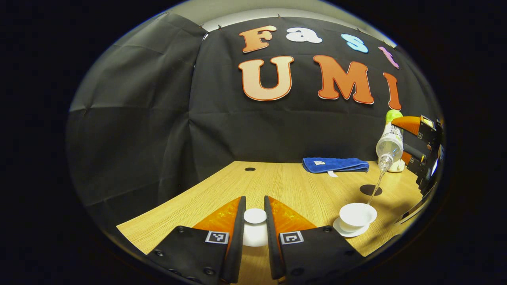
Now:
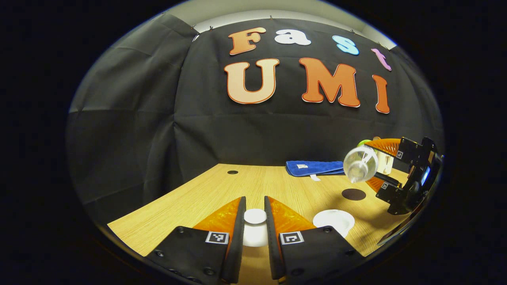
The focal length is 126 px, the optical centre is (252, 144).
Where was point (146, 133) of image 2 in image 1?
[161, 130]
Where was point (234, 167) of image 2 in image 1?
[251, 164]
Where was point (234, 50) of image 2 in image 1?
[247, 48]
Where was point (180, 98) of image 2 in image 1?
[195, 96]
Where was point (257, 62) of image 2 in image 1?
[272, 60]
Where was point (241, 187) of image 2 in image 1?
[261, 184]
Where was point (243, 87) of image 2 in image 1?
[259, 84]
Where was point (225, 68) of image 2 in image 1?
[240, 65]
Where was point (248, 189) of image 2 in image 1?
[267, 186]
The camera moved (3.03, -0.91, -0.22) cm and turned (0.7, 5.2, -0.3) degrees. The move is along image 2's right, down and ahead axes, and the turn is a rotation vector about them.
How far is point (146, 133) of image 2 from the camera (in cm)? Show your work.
Same point in image 1: (161, 130)
Lens distortion: too large to triangulate
Depth ≈ 41.1 cm
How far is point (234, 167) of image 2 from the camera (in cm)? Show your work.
Same point in image 1: (251, 164)
Lens distortion: small
With the camera's turn undone = (251, 164) rotated by (-0.7, -5.2, 0.3) degrees = (239, 166)
Parallax in x = 239 - 234 = 5 px, too small to triangulate
Depth ≈ 66.6 cm
